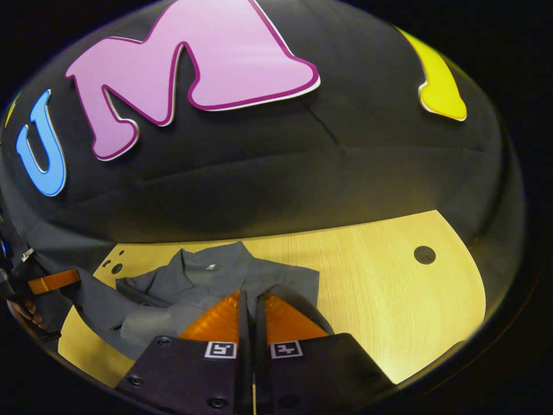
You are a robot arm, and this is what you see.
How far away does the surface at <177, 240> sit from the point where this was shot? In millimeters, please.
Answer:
~456 millimeters
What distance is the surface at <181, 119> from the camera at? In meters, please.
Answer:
~0.200 meters
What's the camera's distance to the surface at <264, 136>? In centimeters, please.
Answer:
~23.9 centimeters
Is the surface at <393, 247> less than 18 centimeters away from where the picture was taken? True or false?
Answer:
false
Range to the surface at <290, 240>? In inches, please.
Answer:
~17.5 inches
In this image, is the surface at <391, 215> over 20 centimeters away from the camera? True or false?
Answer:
true
